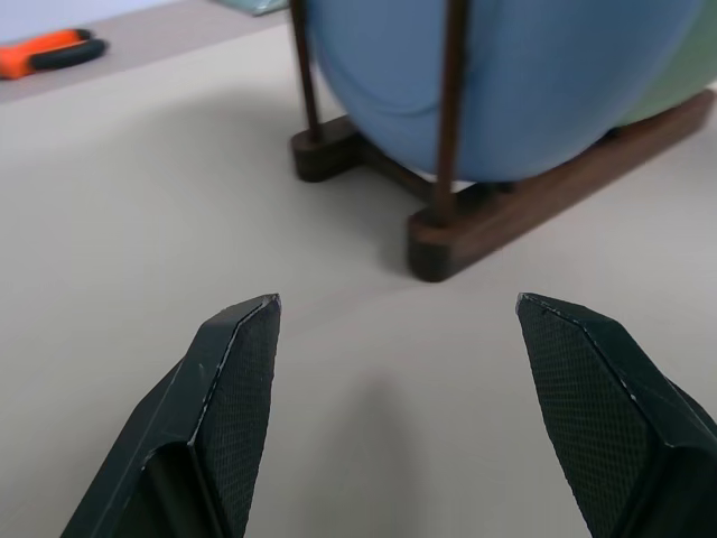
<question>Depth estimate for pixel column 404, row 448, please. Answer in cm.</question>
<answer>12.4 cm</answer>
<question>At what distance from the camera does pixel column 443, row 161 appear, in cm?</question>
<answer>15.1 cm</answer>
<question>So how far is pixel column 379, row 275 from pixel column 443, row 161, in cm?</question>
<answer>5.8 cm</answer>
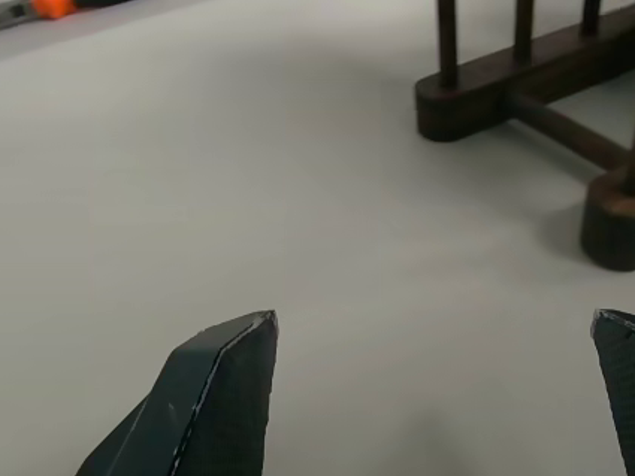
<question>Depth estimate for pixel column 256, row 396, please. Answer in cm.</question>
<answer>9.1 cm</answer>
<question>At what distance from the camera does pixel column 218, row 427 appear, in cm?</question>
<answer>7.3 cm</answer>
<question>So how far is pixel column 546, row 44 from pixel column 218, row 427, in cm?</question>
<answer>23.2 cm</answer>
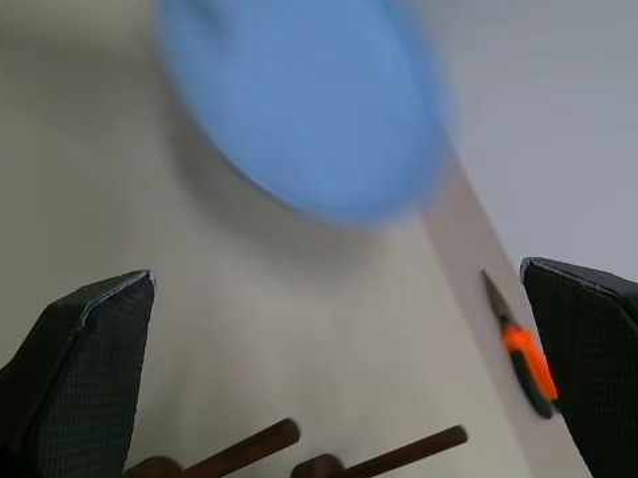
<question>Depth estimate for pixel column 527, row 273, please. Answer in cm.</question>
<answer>10.6 cm</answer>
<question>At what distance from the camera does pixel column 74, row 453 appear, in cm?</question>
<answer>6.5 cm</answer>
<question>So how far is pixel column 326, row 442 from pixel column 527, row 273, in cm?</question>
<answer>17.2 cm</answer>
